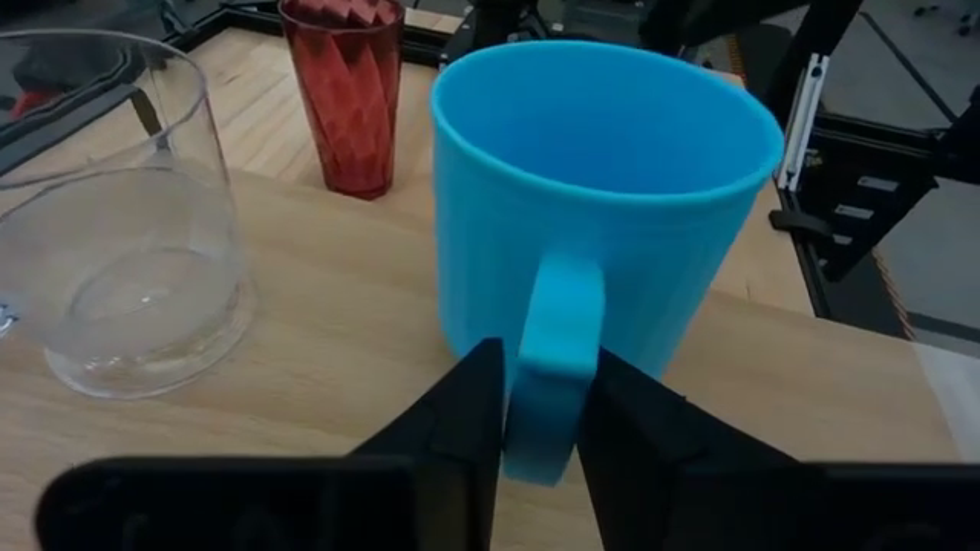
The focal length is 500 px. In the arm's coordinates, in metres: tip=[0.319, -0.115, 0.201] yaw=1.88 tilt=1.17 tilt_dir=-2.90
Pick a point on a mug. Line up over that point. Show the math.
Mug: at (613, 201)
Spot straight below the gripper: (539, 366)
Error right in the image ≈ 0.007 m
Error up in the image ≈ 0.011 m
Image right, in the arm's axes = (cos(yaw), sin(yaw)) = (cos(1.88), sin(1.88)) = (-0.304, 0.953)
Image up, in the arm's axes = (-sin(yaw), cos(yaw)) = (-0.953, -0.304)
Move = error right * image right + error up * image up = 0.007 * (-0.304, 0.953) + 0.011 * (-0.953, -0.304) = (-0.013, 0.003) m
Target = tip + move = (0.319, -0.115) + (-0.013, 0.003) = (0.306, -0.112) m
Distance to move = sqrt((-0.013)^2 + 0.003^2) = 0.013 m
Lined up before the move (within 0.02 m)? 0.013 < 0.02, so yes
